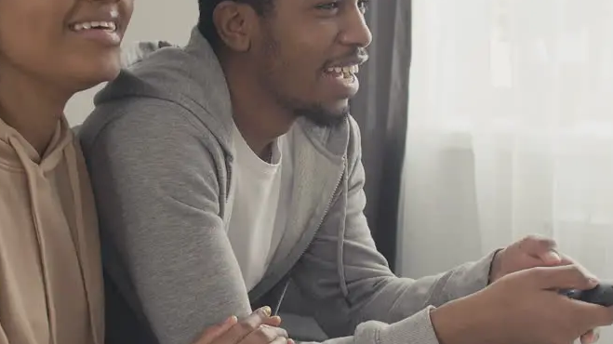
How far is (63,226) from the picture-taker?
1197 mm

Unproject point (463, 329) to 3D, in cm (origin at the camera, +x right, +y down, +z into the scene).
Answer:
(18, 18, 118)

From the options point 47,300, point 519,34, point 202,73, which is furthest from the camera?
point 519,34

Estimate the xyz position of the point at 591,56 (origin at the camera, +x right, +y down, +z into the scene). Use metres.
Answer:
(0.62, -0.25, 2.26)

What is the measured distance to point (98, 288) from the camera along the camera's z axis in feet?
4.05

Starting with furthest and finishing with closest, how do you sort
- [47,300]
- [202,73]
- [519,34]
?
1. [519,34]
2. [202,73]
3. [47,300]

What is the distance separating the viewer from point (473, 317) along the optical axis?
1178 millimetres

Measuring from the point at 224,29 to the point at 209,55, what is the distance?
0.08 m

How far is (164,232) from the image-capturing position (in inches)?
47.2

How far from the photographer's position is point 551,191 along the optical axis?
234 centimetres

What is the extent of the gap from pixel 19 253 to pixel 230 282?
0.24 metres

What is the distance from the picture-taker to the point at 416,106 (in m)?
2.50

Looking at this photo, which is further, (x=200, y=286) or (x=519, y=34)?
(x=519, y=34)

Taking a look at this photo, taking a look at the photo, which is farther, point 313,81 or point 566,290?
point 313,81

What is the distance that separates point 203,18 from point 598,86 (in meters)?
1.09

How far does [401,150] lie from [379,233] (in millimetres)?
210

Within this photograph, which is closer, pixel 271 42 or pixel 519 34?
pixel 271 42

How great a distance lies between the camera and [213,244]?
1.20 m

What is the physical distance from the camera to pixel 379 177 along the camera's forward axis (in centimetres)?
251

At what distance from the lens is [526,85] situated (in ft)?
7.65

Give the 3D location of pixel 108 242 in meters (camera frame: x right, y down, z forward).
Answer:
(-0.25, 0.09, 1.31)

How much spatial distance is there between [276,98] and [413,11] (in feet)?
3.60

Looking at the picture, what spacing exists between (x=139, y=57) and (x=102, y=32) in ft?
0.95
